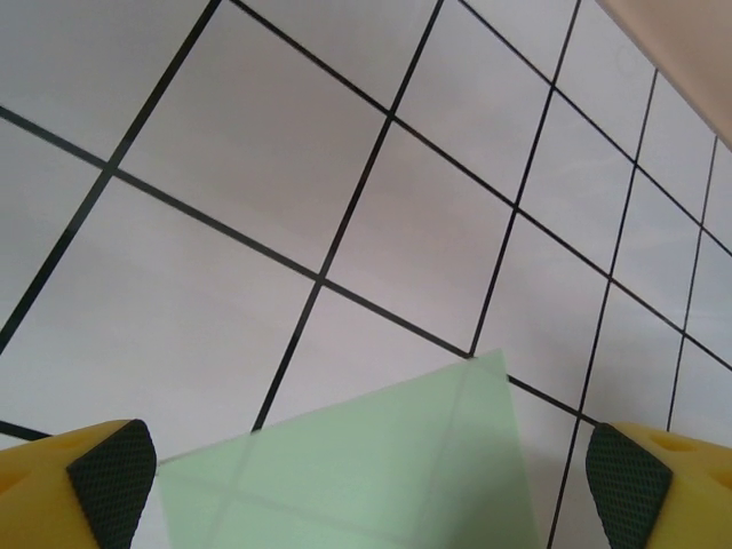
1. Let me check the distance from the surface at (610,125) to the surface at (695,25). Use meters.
0.130 m
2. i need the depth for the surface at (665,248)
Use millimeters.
358 mm
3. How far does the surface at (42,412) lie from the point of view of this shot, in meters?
0.162 m
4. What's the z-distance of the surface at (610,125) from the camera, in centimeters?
33.8 cm
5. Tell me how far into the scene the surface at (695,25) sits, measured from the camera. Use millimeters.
368 mm
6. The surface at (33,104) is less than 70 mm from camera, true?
no
